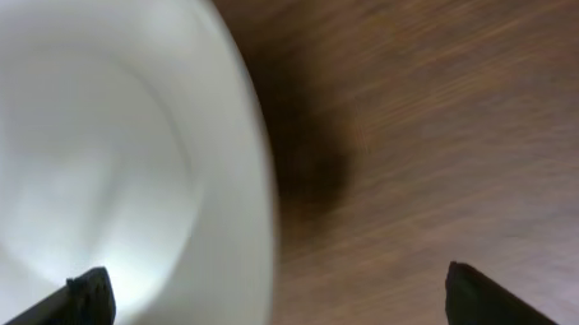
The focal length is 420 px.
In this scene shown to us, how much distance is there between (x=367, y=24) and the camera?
0.136 metres

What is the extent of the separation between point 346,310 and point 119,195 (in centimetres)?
9.6

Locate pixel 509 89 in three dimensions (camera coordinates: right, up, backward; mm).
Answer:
(68, 23, -130)

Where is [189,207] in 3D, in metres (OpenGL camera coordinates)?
(-0.038, -0.017, -0.155)

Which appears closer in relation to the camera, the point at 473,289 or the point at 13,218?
the point at 473,289

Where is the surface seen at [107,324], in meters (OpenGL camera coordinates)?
(-0.042, -0.037, -0.095)

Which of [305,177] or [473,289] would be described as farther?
[305,177]

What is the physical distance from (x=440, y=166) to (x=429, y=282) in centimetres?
3.9

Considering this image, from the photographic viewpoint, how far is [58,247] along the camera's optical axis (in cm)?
17.0

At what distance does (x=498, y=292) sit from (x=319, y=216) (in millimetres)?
72

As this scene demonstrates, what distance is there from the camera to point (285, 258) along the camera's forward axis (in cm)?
15.0

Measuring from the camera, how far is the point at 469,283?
8.5cm

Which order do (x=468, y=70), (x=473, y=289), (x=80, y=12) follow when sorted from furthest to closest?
(x=80, y=12)
(x=468, y=70)
(x=473, y=289)

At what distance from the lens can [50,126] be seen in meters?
0.164

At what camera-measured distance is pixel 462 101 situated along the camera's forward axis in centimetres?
13.3

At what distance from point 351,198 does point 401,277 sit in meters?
0.031

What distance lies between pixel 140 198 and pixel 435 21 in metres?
0.123

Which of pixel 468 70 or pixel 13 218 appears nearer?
pixel 468 70

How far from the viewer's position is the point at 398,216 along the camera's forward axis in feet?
0.461

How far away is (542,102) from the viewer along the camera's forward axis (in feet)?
0.421

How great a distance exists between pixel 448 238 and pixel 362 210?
0.028 meters

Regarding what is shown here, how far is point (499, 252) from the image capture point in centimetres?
13.5

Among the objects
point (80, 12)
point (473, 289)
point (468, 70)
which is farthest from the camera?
point (80, 12)
